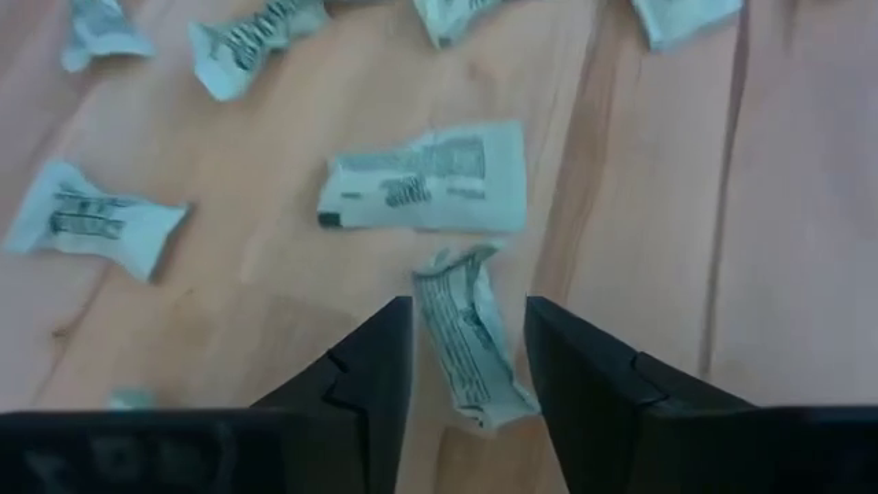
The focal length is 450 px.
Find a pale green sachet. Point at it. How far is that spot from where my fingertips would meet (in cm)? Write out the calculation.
Where the fingertips would meet: at (477, 319), depth ≈ 10.9 cm
Pale green sachet: at (233, 45), depth ≈ 15.1 cm
Forward = object depth - fingertip depth = 15.1 - 10.9 = 4.2 cm
Right of the fingertips ≈ -7.9 cm
Down from the fingertips ≈ -8.6 cm
Distance = √(forward² + right² + down²) = √(4.2² + (-7.9)² + (-8.6)²) = 12.4 cm
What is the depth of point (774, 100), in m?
0.129
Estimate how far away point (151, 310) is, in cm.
13.6
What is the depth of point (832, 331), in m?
0.108
